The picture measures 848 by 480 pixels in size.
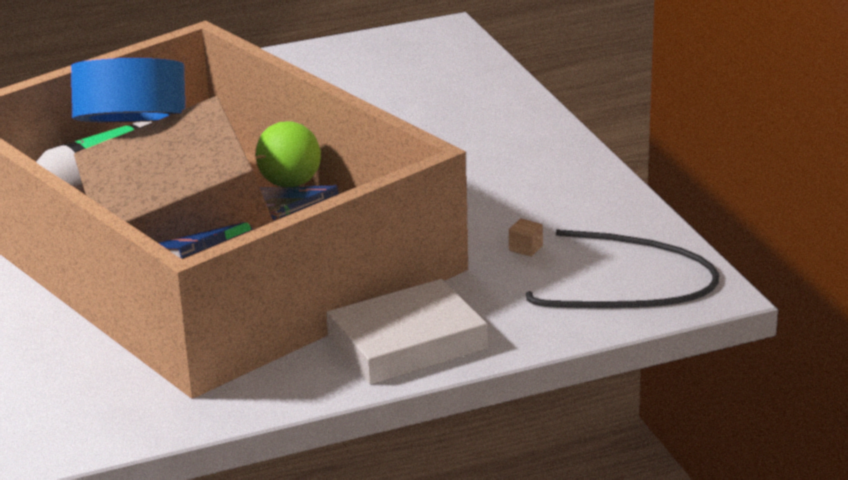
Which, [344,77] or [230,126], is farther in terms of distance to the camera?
[344,77]

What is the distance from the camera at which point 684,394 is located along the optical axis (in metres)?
2.415

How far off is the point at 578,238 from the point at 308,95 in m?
0.289

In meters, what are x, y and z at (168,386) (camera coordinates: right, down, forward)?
(-0.210, 0.120, 1.497)

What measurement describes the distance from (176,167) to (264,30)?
2.237m

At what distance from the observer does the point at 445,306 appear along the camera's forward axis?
1543 millimetres

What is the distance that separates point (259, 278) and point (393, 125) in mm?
230

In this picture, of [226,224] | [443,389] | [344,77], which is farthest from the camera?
[344,77]

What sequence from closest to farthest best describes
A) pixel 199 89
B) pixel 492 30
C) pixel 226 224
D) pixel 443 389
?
pixel 443 389 → pixel 226 224 → pixel 199 89 → pixel 492 30

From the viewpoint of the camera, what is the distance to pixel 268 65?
1.763m

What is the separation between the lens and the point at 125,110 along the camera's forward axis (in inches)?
64.54

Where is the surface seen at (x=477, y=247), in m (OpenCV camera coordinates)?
(0.049, 0.007, 1.679)

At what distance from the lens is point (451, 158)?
157.6cm

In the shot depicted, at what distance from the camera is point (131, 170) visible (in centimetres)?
162.0

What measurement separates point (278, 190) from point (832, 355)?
688 mm

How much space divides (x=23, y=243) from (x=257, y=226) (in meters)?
0.218

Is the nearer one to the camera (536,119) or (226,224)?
(226,224)

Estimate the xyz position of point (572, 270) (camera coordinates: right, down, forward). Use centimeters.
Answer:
(13.3, 2.7, 163.9)

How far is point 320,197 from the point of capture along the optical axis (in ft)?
5.450

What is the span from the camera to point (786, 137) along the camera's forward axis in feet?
6.625

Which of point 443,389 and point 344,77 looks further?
point 344,77

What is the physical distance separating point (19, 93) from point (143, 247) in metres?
0.343

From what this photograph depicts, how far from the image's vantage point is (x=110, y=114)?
172.1cm
